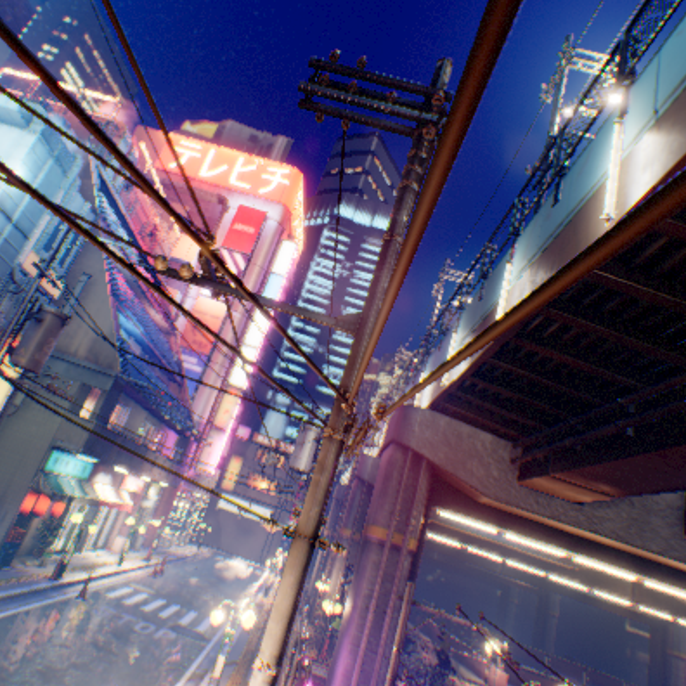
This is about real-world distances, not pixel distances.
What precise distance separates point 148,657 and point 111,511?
15591 mm

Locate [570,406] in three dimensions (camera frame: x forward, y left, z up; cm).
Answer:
(1584, -616, -159)

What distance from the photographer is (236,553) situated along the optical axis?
61.6 metres

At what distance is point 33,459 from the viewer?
19892 millimetres

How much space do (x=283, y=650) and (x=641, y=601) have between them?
35424 millimetres

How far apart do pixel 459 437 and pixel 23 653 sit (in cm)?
1374

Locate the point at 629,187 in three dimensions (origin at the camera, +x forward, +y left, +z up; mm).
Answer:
(7764, -3972, 2211)

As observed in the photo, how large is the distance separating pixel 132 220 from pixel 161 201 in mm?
34240

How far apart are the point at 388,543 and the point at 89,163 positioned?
20017mm

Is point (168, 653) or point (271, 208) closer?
point (168, 653)

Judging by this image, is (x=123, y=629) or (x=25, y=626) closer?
(x=25, y=626)

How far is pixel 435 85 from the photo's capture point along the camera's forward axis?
669 cm

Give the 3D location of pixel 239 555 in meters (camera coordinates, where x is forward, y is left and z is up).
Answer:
(61.57, 11.22, -22.07)

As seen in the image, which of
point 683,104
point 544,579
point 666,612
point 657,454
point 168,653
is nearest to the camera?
point 683,104

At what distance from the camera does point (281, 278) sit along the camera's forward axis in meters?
47.8

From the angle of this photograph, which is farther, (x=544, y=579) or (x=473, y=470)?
(x=544, y=579)

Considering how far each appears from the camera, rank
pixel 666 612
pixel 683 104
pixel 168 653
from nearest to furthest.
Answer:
pixel 683 104
pixel 168 653
pixel 666 612

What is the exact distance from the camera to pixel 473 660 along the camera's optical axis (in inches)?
1357

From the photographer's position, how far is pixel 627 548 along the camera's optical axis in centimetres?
2014

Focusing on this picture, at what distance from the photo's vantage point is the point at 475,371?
1612 centimetres

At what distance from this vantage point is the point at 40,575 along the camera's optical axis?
2001 cm

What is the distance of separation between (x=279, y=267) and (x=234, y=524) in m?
31.7

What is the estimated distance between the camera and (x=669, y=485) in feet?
47.4
